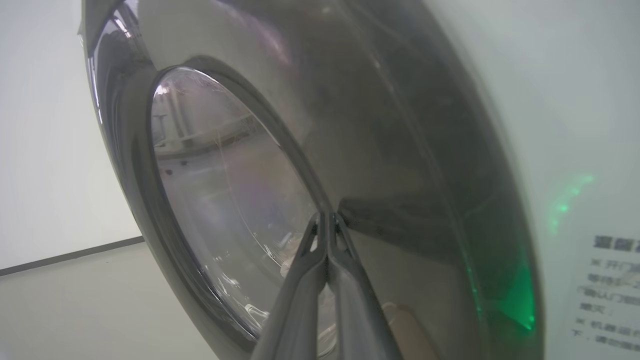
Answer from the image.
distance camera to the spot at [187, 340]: 768 millimeters.
